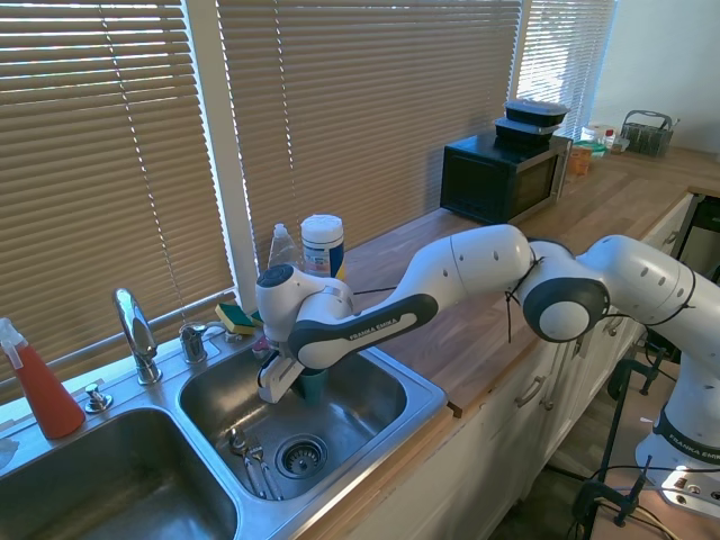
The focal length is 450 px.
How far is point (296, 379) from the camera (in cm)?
96.7
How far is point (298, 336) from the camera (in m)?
0.749
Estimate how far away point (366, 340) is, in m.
0.744
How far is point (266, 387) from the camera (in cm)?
87.2
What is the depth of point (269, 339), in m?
0.871
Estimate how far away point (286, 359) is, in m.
0.896
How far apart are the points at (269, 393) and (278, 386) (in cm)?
2.5
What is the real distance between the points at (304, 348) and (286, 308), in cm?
10.2
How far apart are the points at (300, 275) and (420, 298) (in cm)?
23.3
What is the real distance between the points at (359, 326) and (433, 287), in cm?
13.4
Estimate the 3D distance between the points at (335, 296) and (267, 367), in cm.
19.9
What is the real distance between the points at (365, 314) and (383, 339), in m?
0.052
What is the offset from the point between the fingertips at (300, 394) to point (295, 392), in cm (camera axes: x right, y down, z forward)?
-1.0, -1.0, -1.7
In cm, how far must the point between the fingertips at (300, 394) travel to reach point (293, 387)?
4.2
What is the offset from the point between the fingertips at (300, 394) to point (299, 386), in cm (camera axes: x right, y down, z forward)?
0.3, -2.8, -3.8
